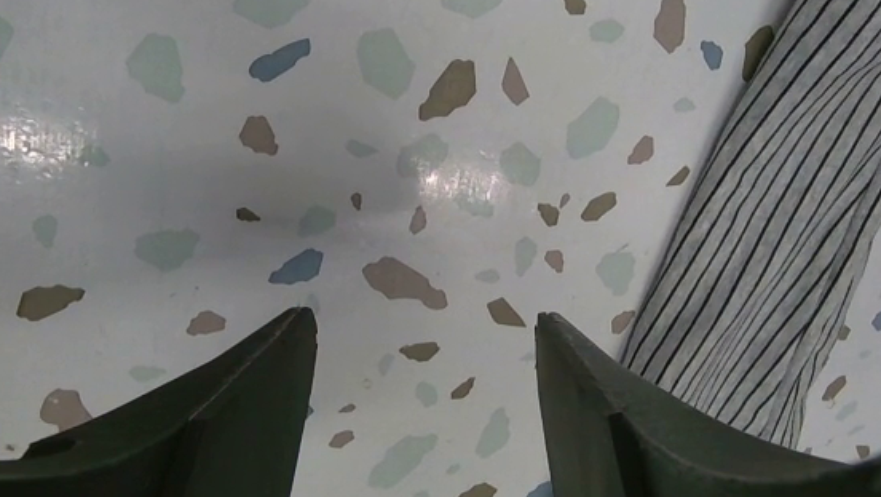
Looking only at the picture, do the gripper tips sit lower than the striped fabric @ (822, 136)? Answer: yes
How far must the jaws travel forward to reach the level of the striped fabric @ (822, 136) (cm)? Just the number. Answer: 9.2
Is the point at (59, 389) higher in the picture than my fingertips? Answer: no
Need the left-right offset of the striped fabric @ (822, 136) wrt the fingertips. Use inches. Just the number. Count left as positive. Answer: -5.6
